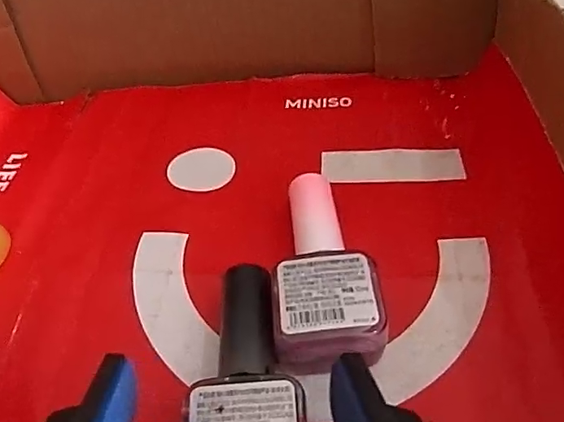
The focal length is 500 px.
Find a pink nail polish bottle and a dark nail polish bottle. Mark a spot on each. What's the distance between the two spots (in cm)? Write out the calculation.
Pink nail polish bottle: at (331, 311), depth ≈ 14.4 cm
Dark nail polish bottle: at (245, 418), depth ≈ 12.7 cm
Gap in the image plane ≈ 3.7 cm
Depth gap = 14.4 - 12.7 = 1.7 cm
Distance = sqrt(gap in the image plane^2 + depth gap^2) = sqrt(3.7^2 + 1.7^2) = 4.1 cm
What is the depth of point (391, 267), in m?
0.178
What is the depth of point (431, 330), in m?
0.156
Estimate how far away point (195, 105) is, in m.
0.271
